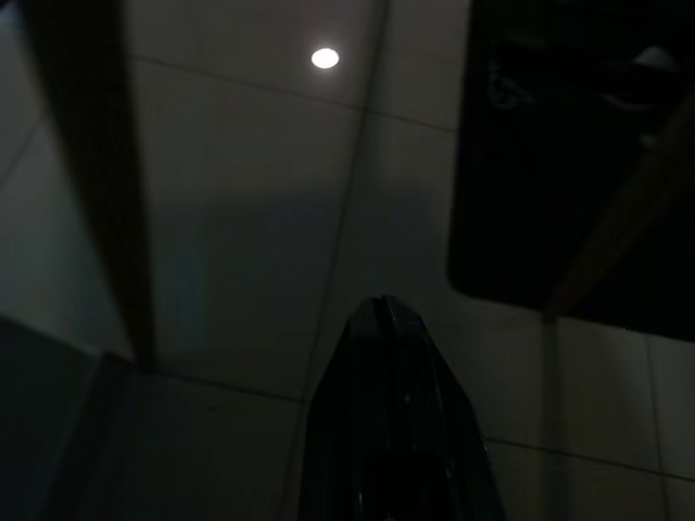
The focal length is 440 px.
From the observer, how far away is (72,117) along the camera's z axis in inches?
10.46

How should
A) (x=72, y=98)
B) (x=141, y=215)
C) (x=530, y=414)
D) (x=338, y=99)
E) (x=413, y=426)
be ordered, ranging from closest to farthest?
1. (x=413, y=426)
2. (x=72, y=98)
3. (x=141, y=215)
4. (x=530, y=414)
5. (x=338, y=99)

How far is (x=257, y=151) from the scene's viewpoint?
835 mm

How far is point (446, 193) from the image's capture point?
84.3 cm

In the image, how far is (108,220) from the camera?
1.164 ft

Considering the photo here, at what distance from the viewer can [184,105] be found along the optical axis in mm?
849

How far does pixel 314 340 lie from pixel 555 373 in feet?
1.363

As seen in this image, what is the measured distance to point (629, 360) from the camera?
76.4 centimetres

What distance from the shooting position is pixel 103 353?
575 mm

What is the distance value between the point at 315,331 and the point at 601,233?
437 mm

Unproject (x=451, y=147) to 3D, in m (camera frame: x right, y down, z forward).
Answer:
(0.208, -0.236, 0.886)

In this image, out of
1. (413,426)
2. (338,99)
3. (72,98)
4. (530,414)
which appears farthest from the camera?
(338,99)

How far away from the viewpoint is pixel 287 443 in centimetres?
64.8

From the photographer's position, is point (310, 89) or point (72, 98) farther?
point (310, 89)

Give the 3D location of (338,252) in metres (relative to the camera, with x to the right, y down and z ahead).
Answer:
(-0.019, -0.019, 0.780)

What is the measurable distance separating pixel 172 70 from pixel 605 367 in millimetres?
996

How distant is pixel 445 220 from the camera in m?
0.822

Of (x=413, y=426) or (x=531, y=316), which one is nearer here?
(x=413, y=426)

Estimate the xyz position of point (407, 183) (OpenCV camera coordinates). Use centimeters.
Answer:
(11.4, -15.3, 84.4)

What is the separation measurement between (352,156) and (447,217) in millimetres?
219

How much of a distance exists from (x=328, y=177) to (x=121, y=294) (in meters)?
0.468

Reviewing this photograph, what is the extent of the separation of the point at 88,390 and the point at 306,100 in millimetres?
649
